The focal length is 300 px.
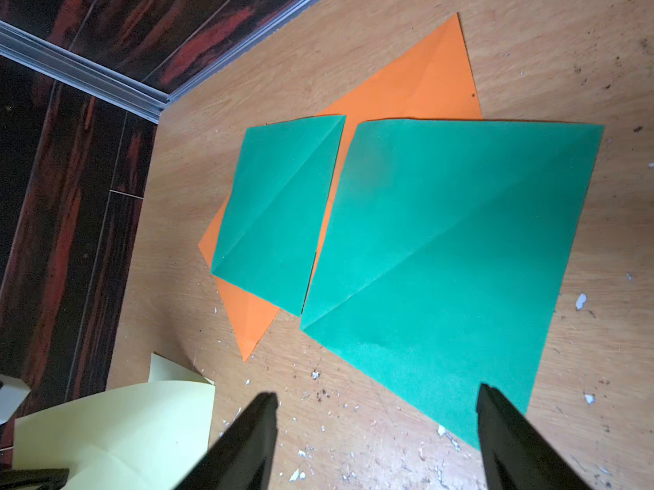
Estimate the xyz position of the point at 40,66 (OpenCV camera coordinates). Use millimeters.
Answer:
(-529, -314, 634)

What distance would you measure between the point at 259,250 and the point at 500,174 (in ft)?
0.859

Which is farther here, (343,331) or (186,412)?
(186,412)

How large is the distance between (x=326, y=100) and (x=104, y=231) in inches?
24.60

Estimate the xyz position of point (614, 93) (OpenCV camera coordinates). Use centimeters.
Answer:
(16.1, -7.9, 14.3)

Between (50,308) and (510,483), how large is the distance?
82.8 centimetres

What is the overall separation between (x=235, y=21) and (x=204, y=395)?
20.04 inches

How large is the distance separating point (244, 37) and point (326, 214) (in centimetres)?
40.9

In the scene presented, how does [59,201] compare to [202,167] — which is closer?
[202,167]

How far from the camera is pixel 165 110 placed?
691mm

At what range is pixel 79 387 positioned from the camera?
690 millimetres

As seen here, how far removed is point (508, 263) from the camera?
0.554 ft

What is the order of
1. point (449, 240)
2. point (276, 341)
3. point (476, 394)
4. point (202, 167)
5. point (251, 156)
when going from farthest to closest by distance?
point (202, 167) > point (251, 156) > point (276, 341) > point (449, 240) > point (476, 394)

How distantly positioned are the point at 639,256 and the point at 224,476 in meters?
0.192

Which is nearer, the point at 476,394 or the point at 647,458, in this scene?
the point at 647,458

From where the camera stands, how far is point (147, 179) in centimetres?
69.1

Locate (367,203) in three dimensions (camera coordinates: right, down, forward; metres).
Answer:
(0.037, -0.034, 0.255)

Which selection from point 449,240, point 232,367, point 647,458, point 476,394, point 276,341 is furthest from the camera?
point 232,367

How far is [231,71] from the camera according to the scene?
49.4 centimetres

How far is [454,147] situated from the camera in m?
0.205

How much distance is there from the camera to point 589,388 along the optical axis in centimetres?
13.5

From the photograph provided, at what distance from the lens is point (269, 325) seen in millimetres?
323

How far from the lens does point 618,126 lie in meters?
0.140
